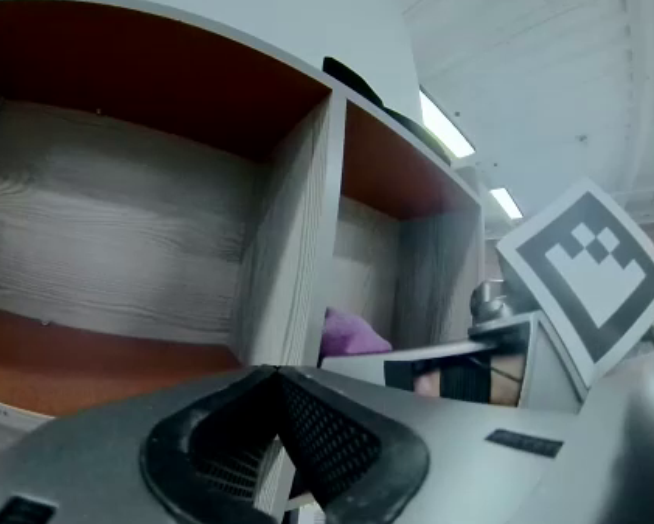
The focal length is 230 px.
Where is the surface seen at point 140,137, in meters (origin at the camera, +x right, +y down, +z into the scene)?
(-0.175, -0.122, 0.162)

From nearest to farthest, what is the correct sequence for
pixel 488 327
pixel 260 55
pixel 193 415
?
pixel 193 415 → pixel 488 327 → pixel 260 55

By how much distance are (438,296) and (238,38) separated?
1.167 feet

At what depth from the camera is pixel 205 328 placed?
0.204 metres

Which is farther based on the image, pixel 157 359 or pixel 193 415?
pixel 157 359

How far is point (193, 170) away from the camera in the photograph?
0.197 m

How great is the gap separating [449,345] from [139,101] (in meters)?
0.269

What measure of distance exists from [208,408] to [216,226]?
0.609 ft

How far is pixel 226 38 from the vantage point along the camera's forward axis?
9.2 centimetres

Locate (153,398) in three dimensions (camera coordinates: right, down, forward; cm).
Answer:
(-5.9, 5.1, 6.3)

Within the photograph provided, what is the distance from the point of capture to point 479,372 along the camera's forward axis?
0.093 meters

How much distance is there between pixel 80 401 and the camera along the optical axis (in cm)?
6.4

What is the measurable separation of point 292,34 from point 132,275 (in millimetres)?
414

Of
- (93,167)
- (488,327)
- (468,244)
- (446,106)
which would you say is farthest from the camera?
(446,106)

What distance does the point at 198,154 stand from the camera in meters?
0.200

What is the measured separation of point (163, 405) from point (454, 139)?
7.710 ft

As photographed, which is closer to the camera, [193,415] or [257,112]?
[193,415]

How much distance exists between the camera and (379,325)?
0.361 metres

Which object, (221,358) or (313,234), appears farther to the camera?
(221,358)

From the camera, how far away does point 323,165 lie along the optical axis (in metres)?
0.134

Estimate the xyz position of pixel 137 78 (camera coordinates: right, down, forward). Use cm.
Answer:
(-13.2, -13.6, 10.6)

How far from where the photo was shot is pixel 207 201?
20.7 centimetres

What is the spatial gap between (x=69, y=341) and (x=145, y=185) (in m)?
0.151
